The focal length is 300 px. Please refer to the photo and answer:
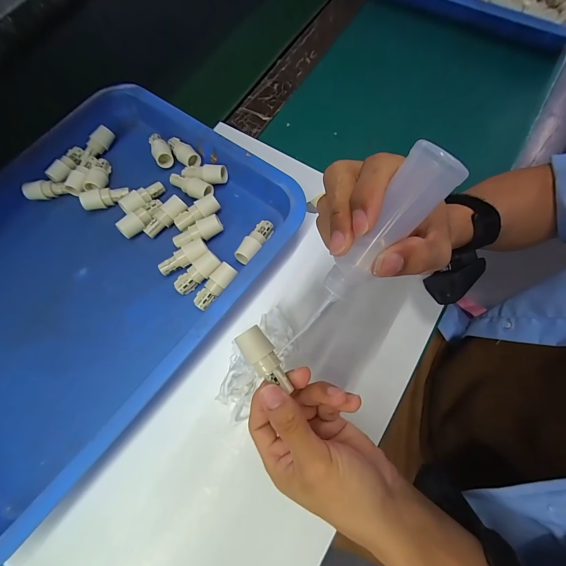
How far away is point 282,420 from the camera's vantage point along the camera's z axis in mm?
197

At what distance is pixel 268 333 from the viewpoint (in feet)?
0.99

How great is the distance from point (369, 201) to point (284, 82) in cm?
36.3

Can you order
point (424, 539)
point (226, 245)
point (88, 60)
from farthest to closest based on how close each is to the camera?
1. point (88, 60)
2. point (226, 245)
3. point (424, 539)

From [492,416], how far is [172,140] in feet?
1.60

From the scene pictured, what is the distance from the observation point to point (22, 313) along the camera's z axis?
13.00 inches

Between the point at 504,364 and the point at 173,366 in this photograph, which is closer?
the point at 173,366

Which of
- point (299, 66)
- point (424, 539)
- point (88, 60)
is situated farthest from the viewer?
point (88, 60)

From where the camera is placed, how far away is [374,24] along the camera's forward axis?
453 millimetres

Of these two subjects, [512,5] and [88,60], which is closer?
[512,5]

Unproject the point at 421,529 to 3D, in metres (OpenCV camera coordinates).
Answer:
(0.086, 0.153, 0.183)

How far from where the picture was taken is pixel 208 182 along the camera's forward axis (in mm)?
350

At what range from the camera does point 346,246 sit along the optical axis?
16.4cm

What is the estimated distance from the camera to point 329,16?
46.4 cm

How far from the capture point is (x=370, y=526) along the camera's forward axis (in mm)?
177

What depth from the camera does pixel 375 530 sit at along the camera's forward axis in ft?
0.58

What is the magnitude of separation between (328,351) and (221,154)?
0.26m

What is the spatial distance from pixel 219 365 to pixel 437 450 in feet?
0.95

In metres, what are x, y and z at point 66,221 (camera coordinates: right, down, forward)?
(-0.263, -0.075, 0.359)

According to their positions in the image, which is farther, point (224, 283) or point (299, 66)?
point (299, 66)

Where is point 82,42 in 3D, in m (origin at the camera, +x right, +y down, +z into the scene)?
(-0.383, -0.459, 0.564)

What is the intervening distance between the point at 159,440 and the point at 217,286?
0.16 meters

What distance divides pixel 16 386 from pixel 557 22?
31.26 inches
